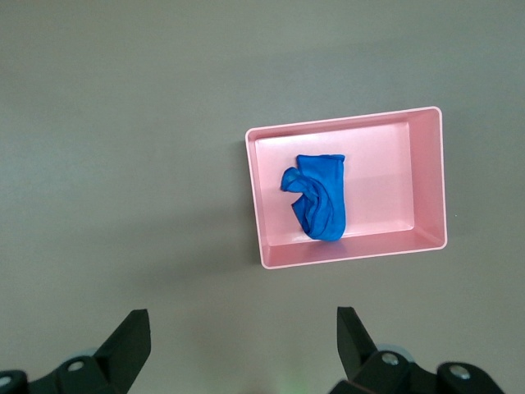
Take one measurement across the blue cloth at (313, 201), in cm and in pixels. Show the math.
Physical size ~ 16.0 cm
Edge pixels: (312, 156), (314, 238)
Size in pixels = sqrt((314 - 312)**2 + (238 - 156)**2) = 82 px
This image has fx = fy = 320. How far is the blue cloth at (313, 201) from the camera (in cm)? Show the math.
Depth = focal length * physical size / size in pixels = 320 * 16.0 / 82 = 62.4 cm
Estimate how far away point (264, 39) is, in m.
0.587
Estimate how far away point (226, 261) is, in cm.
65.2
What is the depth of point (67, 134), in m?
0.619
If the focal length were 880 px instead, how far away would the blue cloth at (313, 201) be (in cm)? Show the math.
Depth = focal length * physical size / size in pixels = 880 * 16.0 / 82 = 171.7 cm
